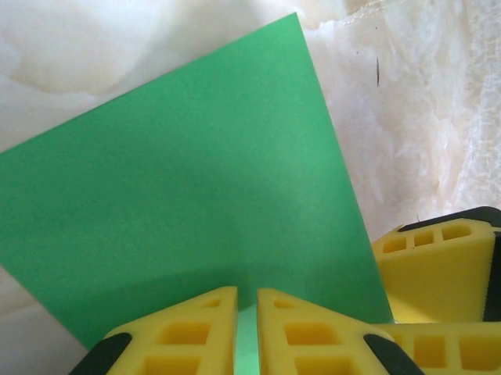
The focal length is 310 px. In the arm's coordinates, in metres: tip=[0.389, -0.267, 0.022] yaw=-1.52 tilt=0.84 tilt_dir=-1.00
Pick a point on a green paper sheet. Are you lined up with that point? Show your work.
Green paper sheet: pixel (200, 183)
Where the gripper would land if it went straight down: (246, 301)
Gap right in the image ≈ -0.014 m
Gap up in the image ≈ 0.037 m
Image right, in the arm's axes = (cos(yaw), sin(yaw)) = (cos(-1.52), sin(-1.52)) = (0.051, -0.999)
Image up, in the arm's axes = (-sin(yaw), cos(yaw)) = (0.999, 0.051)
Move = gap right * image right + gap up * image up = -0.014 * (0.051, -0.999) + 0.037 * (0.999, 0.051) = (0.036, 0.016) m
New position = tip + move = (0.389, -0.267) + (0.036, 0.016) = (0.425, -0.251) m
Length of the move = sqrt(0.036^2 + 0.016^2) = 0.039 m
Lined up (within 0.02 m)? 0.039 >= 0.02, so no
